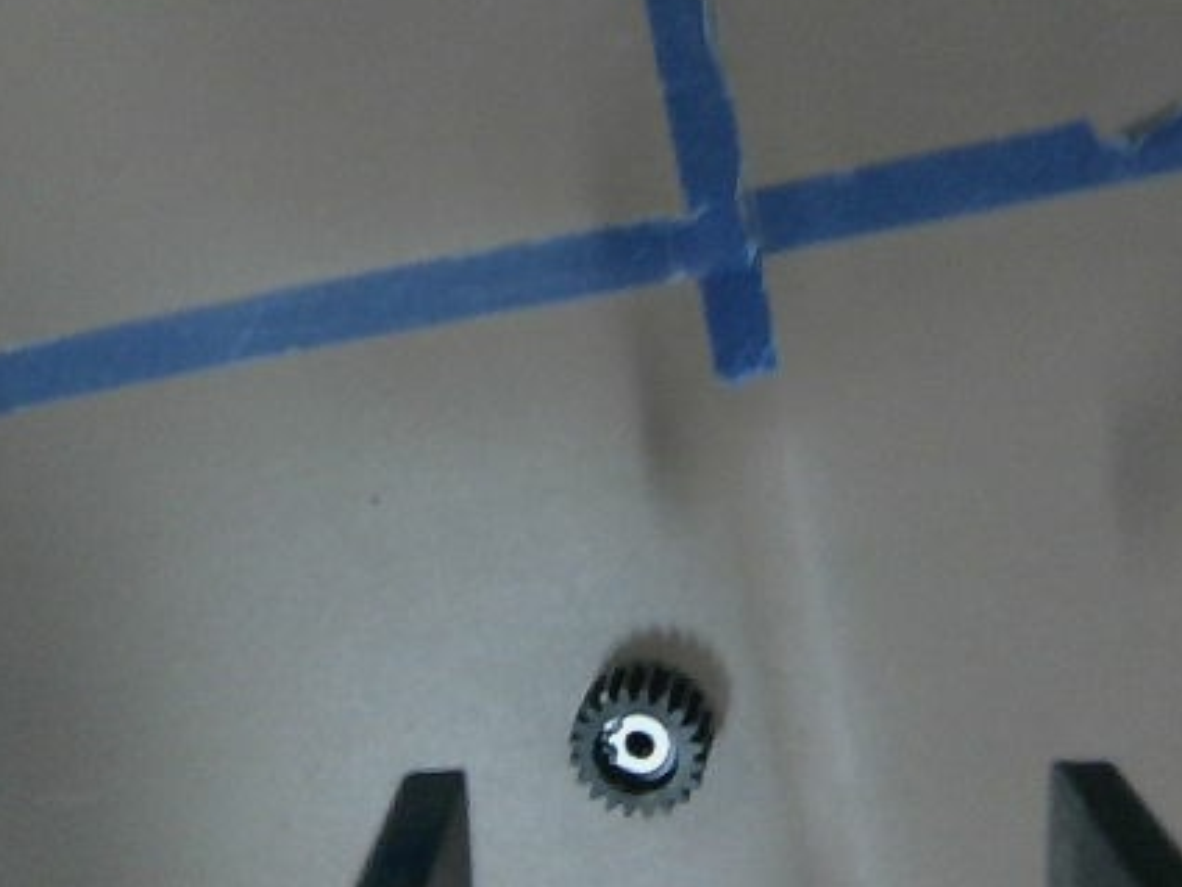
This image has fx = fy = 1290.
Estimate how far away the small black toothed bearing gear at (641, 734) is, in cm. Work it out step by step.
Physical size ≈ 2.3 cm
Edge pixels: (621, 808), (661, 667)
Size in pixels = √((661 - 621)² + (808 - 667)²) = 147 px
Distance from the camera = focal length · physical size / size in pixels = 1290 · 2.3 / 147 = 20.2 cm
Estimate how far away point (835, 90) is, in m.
0.187
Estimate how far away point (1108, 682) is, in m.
0.198
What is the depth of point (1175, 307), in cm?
18.7
